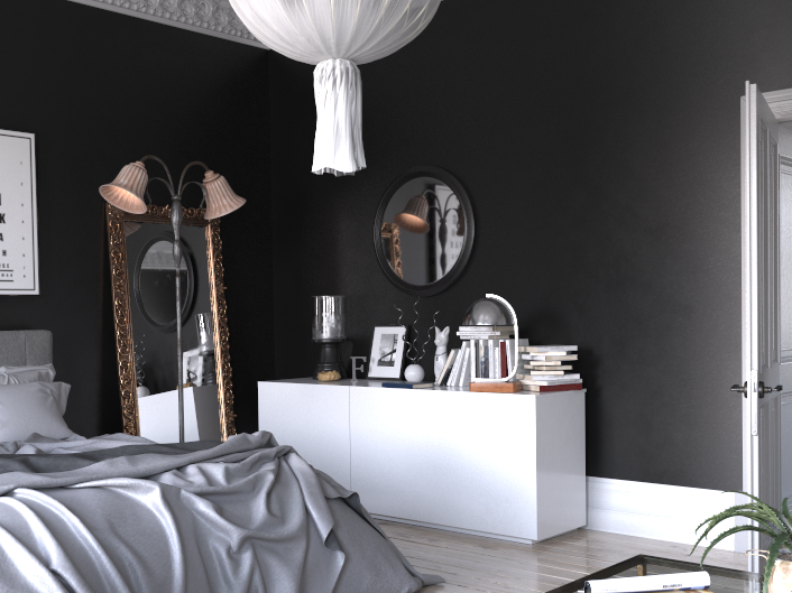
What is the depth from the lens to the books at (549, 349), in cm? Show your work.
Edges: (521, 350), (577, 348)
Actual size across the line of sight: about 34.2 cm
Size in pixels = sqrt((577 - 521)^2 + (350 - 348)^2) = 56 px
Focal length: about 990 px
Distance = focal length * actual size / size in pixels = 990 * 34.2 / 56 = 604.6 cm
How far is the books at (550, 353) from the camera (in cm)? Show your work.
Edges: (527, 353), (573, 353)
Actual size across the line of sight: about 28.3 cm
Size in pixels = 573 - 527 = 46 px
Distance = focal length * actual size / size in pixels = 990 * 28.3 / 46 = 609.1 cm
